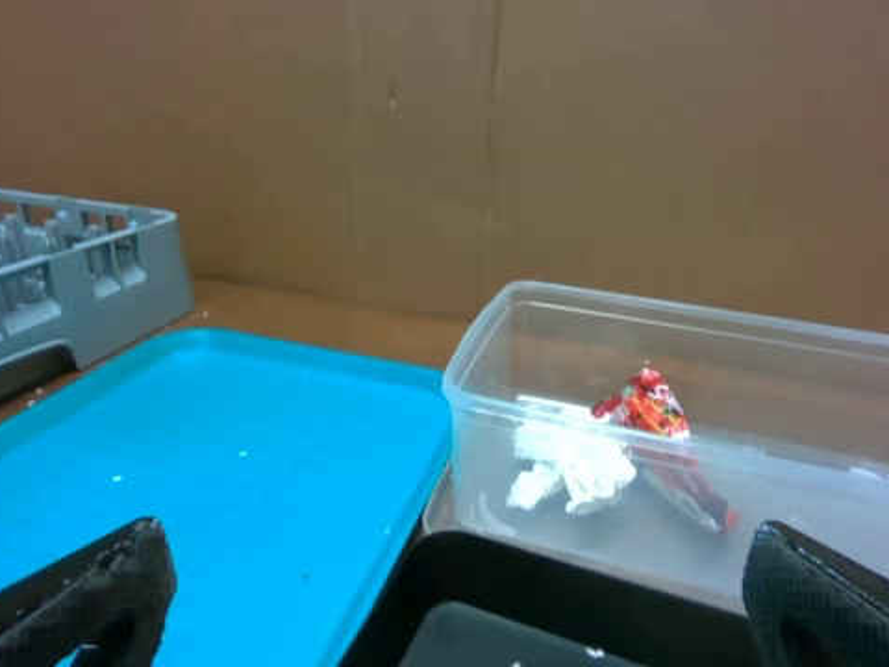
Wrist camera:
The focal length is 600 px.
What is the remaining forward travel for the fingers to reach the red wrapper at pixel (639, 408)? Tell me briefly.
Roughly 29.3 centimetres.
Is it a move to the right to line the TCP up with the red wrapper at pixel (639, 408)?
yes
